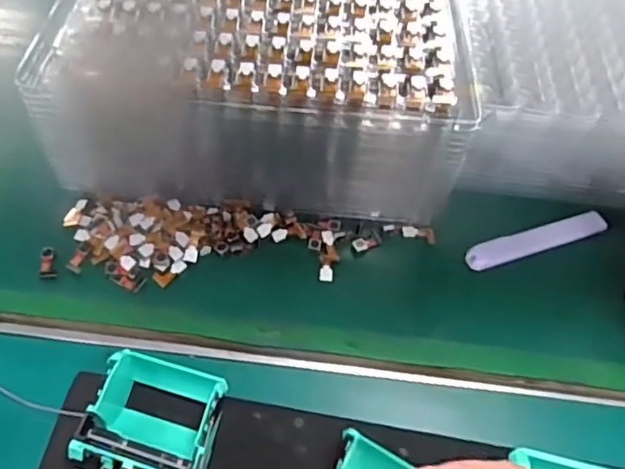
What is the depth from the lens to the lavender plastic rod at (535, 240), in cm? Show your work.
Edge pixels: (465, 261), (603, 219)
Physical size parallel to the image plane ≈ 10.3 cm
Size in pixels = √((603 − 465)² + (261 − 219)²) = 144 px
Focal length ≈ 550 px
Depth = focal length × physical size / size in pixels = 550 × 10.3 / 144 = 39.3 cm
